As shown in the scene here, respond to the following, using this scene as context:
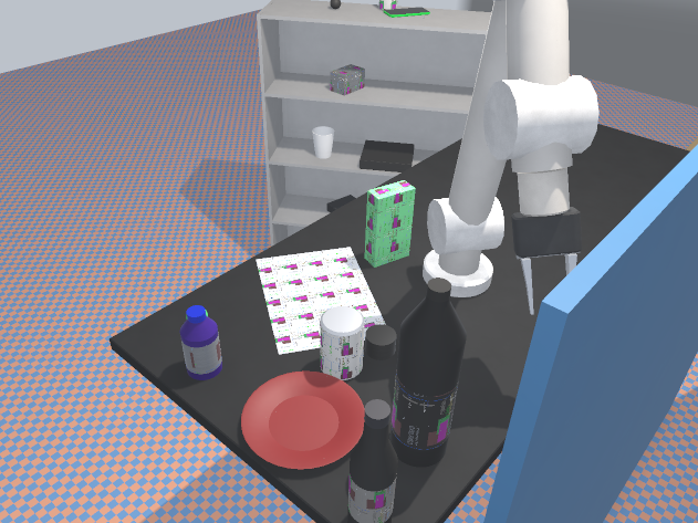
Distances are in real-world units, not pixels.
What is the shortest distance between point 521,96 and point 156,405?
182.6 centimetres

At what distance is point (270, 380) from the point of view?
1.046 meters

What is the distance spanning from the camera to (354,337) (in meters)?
1.019

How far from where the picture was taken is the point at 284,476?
0.919m

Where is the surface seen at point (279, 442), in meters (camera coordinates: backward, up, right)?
(-0.962, -0.277, -0.107)

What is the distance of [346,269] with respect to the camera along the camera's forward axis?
4.365ft

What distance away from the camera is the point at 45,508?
1.900 metres

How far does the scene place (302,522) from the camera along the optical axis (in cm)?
188.0

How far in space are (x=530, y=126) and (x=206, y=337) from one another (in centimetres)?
59.1

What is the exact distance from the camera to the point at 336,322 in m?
1.029

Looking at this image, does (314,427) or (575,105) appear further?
(314,427)

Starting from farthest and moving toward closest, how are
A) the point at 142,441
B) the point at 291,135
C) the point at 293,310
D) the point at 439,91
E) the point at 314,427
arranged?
the point at 291,135 > the point at 439,91 > the point at 142,441 > the point at 293,310 > the point at 314,427

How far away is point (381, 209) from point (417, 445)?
50.9 centimetres

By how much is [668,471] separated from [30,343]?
2360 mm

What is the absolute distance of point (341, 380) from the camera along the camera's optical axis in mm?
1050

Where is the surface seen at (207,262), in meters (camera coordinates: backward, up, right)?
(-2.924, -0.005, -0.658)

